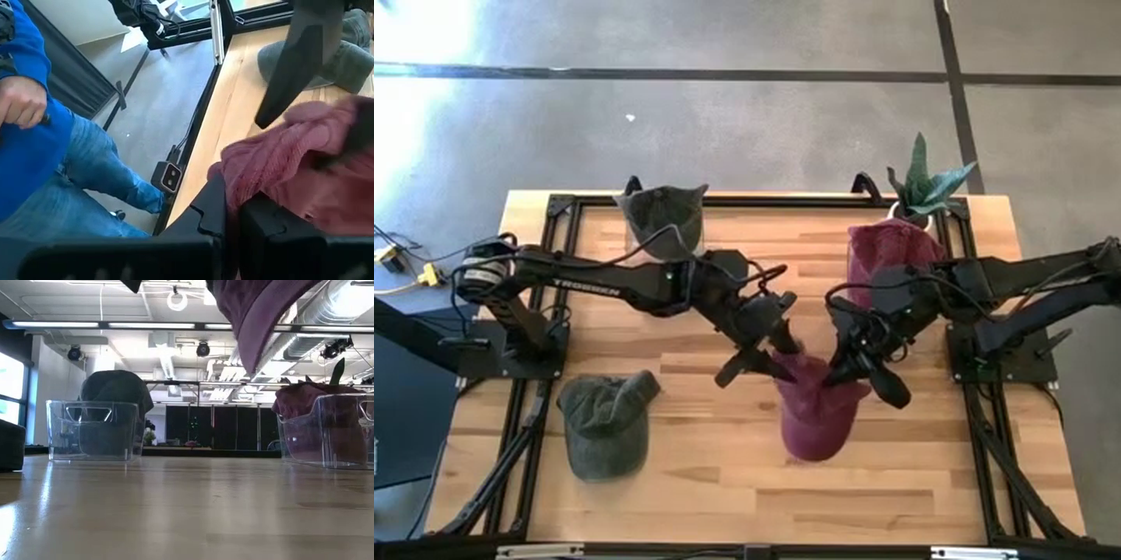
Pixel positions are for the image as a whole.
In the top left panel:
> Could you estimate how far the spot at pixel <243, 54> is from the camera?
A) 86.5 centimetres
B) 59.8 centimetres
B
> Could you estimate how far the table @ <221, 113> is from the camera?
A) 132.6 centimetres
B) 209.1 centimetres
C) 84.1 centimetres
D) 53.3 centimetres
D
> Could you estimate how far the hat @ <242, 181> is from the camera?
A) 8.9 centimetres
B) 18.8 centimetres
A
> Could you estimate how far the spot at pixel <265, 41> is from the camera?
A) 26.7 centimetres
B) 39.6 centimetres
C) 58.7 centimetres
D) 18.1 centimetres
C
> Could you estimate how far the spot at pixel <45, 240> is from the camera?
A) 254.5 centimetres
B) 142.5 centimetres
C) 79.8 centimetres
C
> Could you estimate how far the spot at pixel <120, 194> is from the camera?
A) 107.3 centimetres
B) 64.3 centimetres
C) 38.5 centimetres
A
